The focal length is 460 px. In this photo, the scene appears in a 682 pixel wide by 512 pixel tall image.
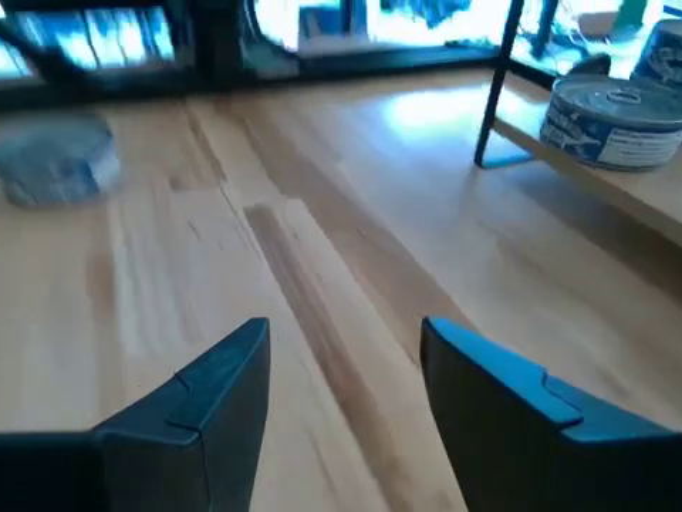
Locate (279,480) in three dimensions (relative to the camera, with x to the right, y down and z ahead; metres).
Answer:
(-0.024, 0.087, 0.177)

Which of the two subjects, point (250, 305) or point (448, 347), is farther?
point (250, 305)

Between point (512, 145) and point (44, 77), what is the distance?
1.487ft

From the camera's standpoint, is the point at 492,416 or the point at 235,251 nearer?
the point at 492,416

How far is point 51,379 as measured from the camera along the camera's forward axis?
0.658 feet

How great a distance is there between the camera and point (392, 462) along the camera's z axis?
0.187 meters

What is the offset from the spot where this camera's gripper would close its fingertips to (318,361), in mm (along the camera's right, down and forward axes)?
(-14, 32, 113)

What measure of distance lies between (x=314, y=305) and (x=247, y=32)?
365 millimetres

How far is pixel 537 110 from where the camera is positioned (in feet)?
1.251

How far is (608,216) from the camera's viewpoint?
0.345m

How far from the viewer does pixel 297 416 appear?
199 mm

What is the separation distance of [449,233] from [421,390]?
13.1cm

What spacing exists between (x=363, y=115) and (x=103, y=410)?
36.8 centimetres

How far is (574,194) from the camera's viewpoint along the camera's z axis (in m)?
0.369

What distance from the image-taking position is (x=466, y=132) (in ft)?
1.467

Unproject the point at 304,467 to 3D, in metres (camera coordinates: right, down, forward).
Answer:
(-0.015, 0.084, 0.182)

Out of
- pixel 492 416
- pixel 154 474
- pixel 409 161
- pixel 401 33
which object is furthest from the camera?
pixel 401 33

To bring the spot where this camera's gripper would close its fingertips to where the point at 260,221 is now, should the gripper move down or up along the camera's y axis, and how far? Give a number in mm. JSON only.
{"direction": "up", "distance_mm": 43}

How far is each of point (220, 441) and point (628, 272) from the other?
305mm

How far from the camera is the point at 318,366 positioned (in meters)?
0.221

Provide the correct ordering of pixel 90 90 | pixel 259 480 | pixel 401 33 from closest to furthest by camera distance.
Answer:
pixel 259 480, pixel 90 90, pixel 401 33

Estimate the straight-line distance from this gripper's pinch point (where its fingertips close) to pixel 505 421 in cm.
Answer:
4.4

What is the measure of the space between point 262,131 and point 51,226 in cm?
20.3

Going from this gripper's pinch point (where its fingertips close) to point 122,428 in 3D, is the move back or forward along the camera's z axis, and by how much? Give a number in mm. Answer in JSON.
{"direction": "back", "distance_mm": 54}

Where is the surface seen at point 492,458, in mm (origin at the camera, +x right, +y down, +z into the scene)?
(24, 33, 76)

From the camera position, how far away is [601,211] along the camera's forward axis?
0.352 meters

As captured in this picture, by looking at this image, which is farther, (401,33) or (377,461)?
(401,33)
